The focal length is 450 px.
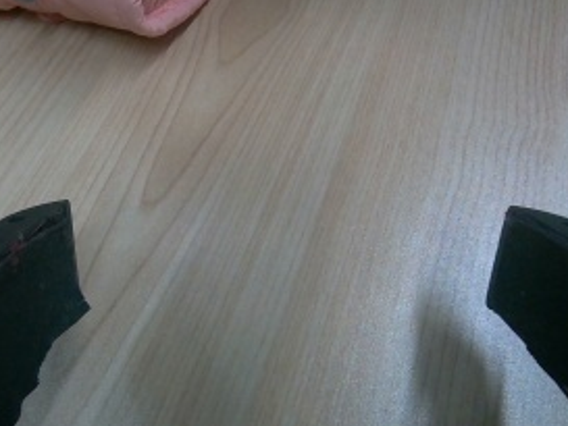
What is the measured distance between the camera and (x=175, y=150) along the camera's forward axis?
0.447 ft

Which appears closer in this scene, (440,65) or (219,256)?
(219,256)

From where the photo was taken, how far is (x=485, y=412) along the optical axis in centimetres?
10.1

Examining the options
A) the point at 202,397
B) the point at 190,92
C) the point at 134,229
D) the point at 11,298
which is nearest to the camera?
the point at 11,298

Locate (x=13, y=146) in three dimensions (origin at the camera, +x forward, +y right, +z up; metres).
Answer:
(0.138, -0.088, 0.022)

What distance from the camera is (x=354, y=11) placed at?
16.5 cm

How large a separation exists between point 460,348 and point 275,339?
1.67 inches

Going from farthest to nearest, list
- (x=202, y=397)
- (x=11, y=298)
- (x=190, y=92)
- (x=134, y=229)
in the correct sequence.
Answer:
(x=190, y=92) → (x=134, y=229) → (x=202, y=397) → (x=11, y=298)

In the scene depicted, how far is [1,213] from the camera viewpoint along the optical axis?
0.127 m

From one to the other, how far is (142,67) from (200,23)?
2.8cm

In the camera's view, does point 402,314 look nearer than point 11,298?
No

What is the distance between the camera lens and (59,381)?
0.341ft

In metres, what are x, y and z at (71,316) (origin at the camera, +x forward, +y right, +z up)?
(0.098, -0.048, -0.023)

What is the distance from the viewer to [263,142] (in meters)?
0.137

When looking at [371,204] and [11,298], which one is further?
[371,204]

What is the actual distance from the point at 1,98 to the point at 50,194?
4.9cm

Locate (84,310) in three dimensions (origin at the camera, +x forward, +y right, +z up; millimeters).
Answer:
(111, -51, -25)

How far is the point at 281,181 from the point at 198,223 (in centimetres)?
2.7

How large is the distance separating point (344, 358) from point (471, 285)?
36mm

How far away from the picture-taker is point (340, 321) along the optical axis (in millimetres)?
111

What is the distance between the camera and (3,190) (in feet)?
0.428

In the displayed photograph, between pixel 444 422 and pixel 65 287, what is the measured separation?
0.084 metres

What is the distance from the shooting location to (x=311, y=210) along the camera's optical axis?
12.6 centimetres
